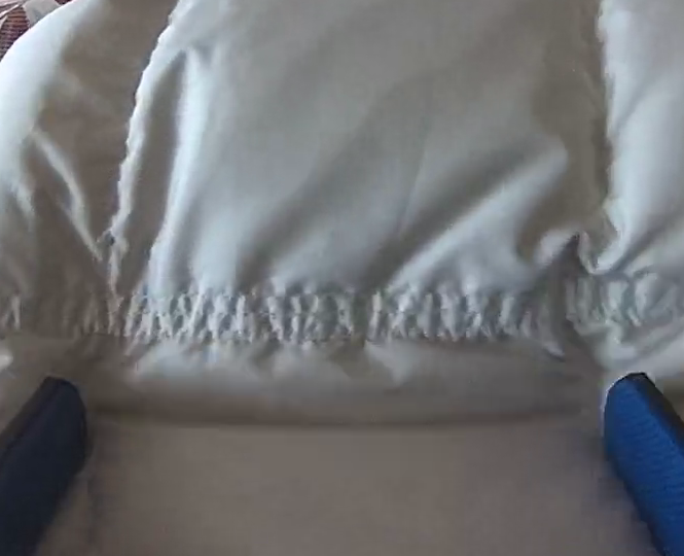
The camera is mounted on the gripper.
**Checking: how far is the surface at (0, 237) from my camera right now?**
Close to 11 centimetres.

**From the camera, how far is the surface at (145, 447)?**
The surface at (145, 447) sits about 12 centimetres away.

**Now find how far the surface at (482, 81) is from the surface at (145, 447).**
The distance is about 10 centimetres.

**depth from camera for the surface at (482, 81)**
The surface at (482, 81) sits about 11 centimetres away.

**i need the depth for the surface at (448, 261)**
11 centimetres from the camera.

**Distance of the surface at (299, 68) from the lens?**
About 11 centimetres.

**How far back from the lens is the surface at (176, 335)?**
It's about 11 centimetres away.

